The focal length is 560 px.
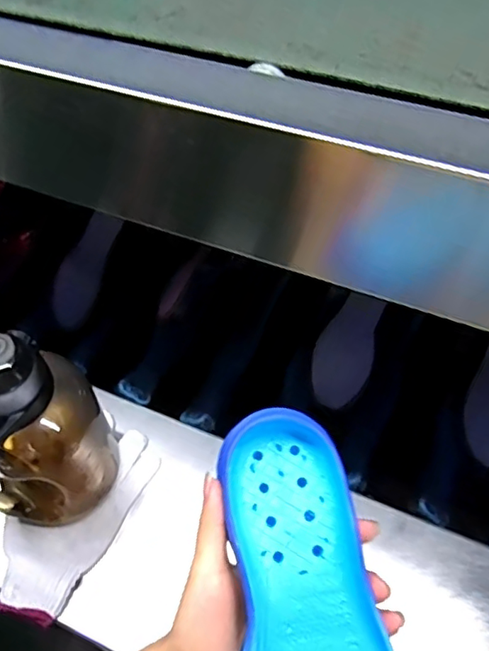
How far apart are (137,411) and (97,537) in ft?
0.50

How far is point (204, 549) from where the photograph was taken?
30.3cm

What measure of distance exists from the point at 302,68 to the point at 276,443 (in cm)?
21.3

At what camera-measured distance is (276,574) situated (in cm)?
30.5

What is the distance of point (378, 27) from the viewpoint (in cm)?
34.2

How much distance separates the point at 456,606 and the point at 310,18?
51.4 centimetres

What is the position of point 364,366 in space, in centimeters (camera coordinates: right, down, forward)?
(14.6, 5.4, 69.9)

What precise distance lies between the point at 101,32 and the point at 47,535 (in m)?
0.45

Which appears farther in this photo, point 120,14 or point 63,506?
point 63,506

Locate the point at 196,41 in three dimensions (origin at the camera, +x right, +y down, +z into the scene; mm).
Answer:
(-29, -163, 336)

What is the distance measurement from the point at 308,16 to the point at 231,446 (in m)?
0.26

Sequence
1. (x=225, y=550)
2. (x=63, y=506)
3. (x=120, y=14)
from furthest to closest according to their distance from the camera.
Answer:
(x=63, y=506) → (x=120, y=14) → (x=225, y=550)

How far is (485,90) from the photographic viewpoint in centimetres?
29.6

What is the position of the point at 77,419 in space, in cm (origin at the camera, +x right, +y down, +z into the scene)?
(-15.2, 8.7, 49.7)

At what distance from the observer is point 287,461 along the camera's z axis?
334mm

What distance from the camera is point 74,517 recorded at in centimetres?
55.1

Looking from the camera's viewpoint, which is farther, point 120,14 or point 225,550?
point 120,14

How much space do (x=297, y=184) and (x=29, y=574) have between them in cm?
49.8

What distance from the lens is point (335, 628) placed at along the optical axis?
0.30m

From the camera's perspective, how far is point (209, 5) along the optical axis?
0.36m

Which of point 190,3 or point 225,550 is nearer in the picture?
point 225,550

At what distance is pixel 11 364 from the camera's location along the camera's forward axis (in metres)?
0.43

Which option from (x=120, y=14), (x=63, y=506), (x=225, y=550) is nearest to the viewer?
(x=225, y=550)
